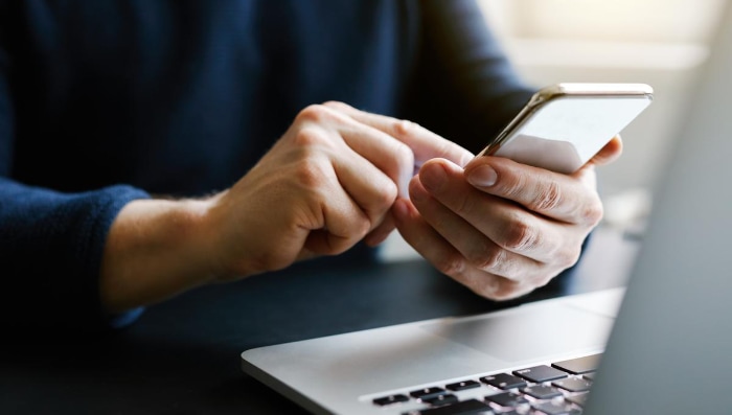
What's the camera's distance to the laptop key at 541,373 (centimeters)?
The laptop key at 541,373 sits about 49.8 centimeters away.
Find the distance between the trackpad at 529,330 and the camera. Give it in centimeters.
Around 56.8 centimeters.
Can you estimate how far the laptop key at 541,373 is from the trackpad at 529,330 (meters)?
roughly 0.071 meters
